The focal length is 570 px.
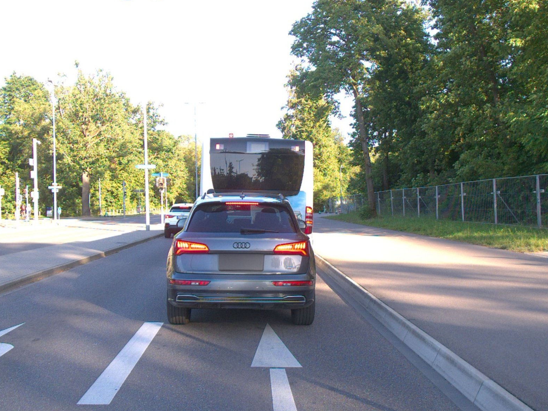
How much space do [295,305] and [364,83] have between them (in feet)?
109

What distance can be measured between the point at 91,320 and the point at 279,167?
5976mm

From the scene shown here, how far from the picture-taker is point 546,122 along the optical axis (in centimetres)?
1899

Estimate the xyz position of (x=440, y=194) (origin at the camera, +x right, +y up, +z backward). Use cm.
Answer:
(960, 58, -3288)

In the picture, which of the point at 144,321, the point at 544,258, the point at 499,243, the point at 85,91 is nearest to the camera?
the point at 144,321

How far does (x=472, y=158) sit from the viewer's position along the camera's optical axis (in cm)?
2837

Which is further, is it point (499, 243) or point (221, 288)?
point (499, 243)

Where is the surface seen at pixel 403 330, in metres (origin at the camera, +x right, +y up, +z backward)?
(1.55, -1.43, -6.83)

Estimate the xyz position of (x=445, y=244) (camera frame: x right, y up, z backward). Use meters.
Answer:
(5.13, -1.11, -17.09)

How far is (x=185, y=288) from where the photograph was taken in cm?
655

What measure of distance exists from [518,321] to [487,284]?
2898 mm

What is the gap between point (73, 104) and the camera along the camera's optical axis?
6727 centimetres

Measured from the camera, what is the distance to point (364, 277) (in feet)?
34.4

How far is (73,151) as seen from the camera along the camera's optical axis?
233 feet

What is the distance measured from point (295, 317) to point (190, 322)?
1.32 metres

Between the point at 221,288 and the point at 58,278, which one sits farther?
the point at 58,278

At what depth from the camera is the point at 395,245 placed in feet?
56.7

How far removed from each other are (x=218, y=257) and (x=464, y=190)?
24636 millimetres

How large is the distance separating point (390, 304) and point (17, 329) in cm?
482

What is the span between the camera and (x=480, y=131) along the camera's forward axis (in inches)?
1121

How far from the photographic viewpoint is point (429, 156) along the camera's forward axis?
116 feet

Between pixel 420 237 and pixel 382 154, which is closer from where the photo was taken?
pixel 420 237

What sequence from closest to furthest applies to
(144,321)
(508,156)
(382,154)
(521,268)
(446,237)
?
(144,321), (521,268), (446,237), (508,156), (382,154)
